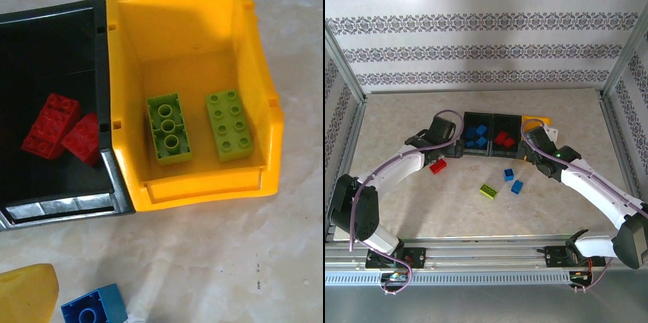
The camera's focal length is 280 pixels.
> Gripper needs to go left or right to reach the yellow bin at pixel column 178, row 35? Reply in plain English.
Measured against the claw, the yellow bin at pixel column 178, row 35 lies left.
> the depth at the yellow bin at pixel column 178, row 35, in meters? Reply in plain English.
From where the picture was taken, the yellow bin at pixel column 178, row 35 is about 0.274 metres away.
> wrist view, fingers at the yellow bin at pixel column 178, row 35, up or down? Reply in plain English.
To point straight at the yellow bin at pixel column 178, row 35, the robot's hand shifts in its camera picture up.
